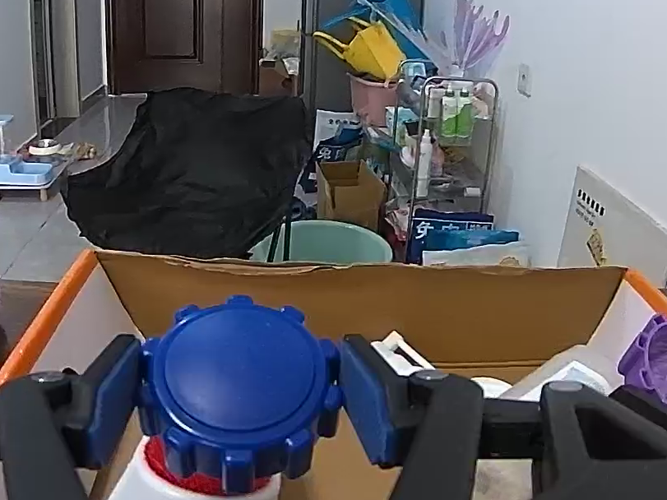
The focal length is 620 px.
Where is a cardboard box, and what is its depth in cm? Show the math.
Pixel: (352, 193)
Endpoints: (318, 196), (384, 196)
Span in pixels = 384 - 318 = 66 px
Real span ≈ 23.1 cm
Depth = focal length × real span / span in pixels = 620 × 23.1 / 66 = 217.0 cm
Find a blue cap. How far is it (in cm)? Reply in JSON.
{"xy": [238, 390], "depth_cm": 13.1}
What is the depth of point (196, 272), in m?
0.344
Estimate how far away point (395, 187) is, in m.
2.059
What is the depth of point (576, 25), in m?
1.288
